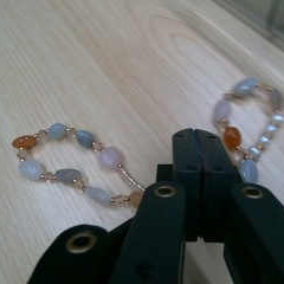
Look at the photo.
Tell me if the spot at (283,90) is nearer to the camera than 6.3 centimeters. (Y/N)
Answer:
N
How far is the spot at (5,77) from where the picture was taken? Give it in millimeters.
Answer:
154 millimeters from the camera.
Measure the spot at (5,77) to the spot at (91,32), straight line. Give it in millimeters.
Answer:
Estimated: 56 millimeters.
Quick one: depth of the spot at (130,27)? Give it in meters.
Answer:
Somewhere near 0.158 meters.
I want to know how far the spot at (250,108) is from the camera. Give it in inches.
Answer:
The depth is 4.7 inches.
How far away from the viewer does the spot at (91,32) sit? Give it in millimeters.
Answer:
161 millimeters, roughly.
